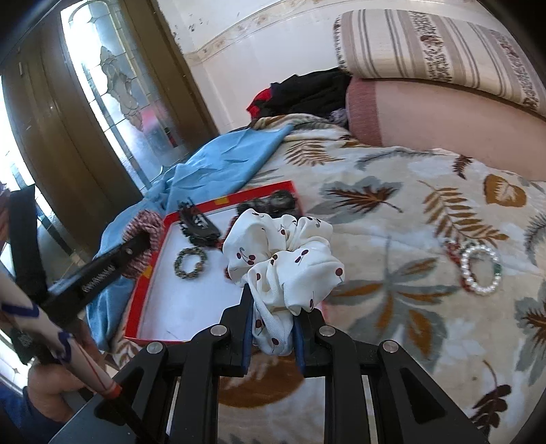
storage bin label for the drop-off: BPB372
[request] the cherry-print scrunchie near (x=283, y=260) or the surface at (x=180, y=237) nearer to camera
[reply] It looks like the cherry-print scrunchie near (x=283, y=260) is nearer.
[request] By what amount is the surface at (x=113, y=202) deeper than the surface at (x=293, y=392)? (in inches)
[reply] About 25.4 in further away.
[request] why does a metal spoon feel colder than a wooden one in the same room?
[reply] metal conducts heat away from your hand faster than wood does.
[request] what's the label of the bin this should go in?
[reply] BPB372
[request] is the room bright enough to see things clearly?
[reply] yes, it's well lit and most things are easy to make out.
[request] How far does the camera sit from the surface at (x=419, y=325)? (in inches)
[reply] It's about 6.2 in away.
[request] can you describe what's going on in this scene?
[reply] a black gripper is holding up a white patterned scrunchie over a bed with a leaf-print cover. behind it there's a red and white open box with some dark items in it, and a blue cloth lies nearby. another gripper on the left holds a pinkish, bunched-up piece of fabric.
[request] How far would I have to move to get from the cherry-print scrunchie near (x=283, y=260) to the surface at (x=113, y=202) in a straight line? (in inches)
[reply] roughly 41.1 in
